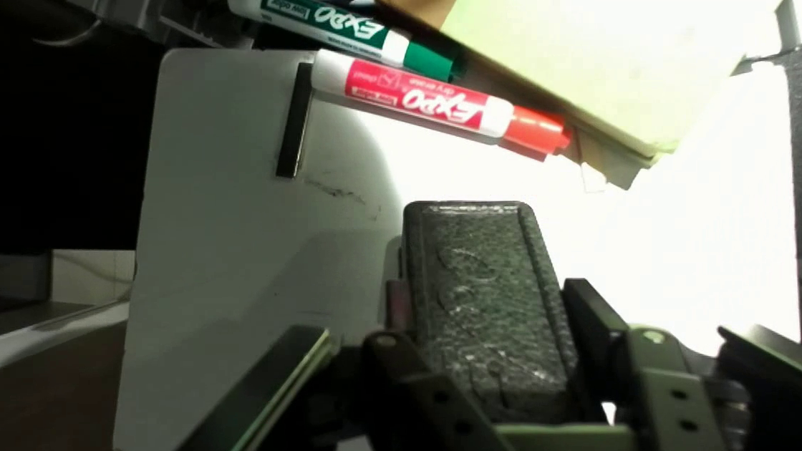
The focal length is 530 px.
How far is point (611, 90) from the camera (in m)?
0.213
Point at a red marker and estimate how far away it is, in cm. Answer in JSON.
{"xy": [410, 94], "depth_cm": 23.5}
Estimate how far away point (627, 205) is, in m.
0.236
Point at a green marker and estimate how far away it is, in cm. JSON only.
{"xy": [331, 27], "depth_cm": 24.1}
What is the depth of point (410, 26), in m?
0.238
